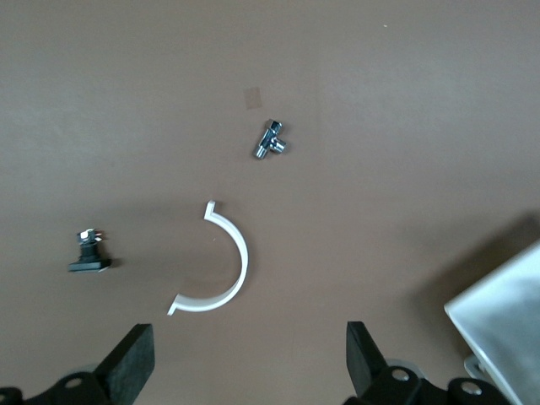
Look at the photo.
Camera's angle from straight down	10 degrees
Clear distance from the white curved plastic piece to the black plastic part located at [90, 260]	11 cm
